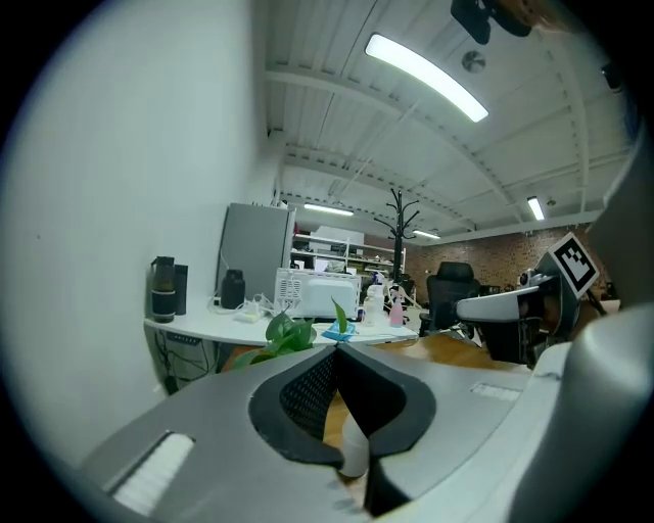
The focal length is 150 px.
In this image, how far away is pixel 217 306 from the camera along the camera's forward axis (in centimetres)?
71.0

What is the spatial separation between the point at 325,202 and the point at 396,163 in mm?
2045

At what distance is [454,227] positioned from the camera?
12.048 ft

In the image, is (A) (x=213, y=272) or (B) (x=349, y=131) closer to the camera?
(A) (x=213, y=272)

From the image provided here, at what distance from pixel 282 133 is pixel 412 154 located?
1828 mm

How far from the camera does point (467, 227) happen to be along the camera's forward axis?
3272mm

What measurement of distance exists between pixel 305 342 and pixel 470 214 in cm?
461.5

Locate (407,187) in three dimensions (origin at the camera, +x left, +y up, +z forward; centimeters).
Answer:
(-149.8, 146.1, 265.3)

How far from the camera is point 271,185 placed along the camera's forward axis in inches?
63.70

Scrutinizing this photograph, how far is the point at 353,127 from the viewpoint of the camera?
1.542 m

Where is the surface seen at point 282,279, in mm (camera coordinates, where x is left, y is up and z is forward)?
(221, -79, 700)

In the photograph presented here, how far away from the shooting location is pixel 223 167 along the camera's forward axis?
32.34 inches

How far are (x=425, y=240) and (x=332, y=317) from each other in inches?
181.46

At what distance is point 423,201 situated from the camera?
2862 millimetres

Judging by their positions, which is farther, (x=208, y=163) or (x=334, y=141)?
(x=334, y=141)

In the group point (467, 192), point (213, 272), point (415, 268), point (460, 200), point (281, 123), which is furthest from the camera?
point (415, 268)

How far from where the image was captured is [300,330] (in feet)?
0.897

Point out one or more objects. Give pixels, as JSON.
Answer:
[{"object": "bottle", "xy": [355, 450]}]
